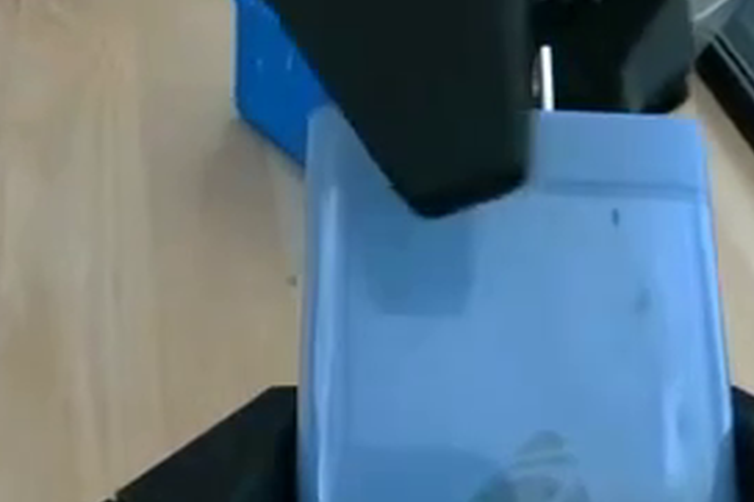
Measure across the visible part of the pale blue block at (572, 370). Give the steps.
Real size ~ 4.2 cm
Endpoints: (303, 370), (724, 370)
Apparent size = 724 - 303 = 421 px
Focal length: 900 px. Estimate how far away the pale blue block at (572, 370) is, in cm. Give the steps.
Distance from the camera = focal length * real size / apparent size = 900 * 4.2 / 421 = 9.0 cm
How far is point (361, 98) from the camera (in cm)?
7.9
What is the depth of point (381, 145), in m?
0.080
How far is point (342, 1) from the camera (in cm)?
7.8
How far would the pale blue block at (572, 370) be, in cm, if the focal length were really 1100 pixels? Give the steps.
Distance from the camera = focal length * real size / apparent size = 1100 * 4.2 / 421 = 11.0 cm
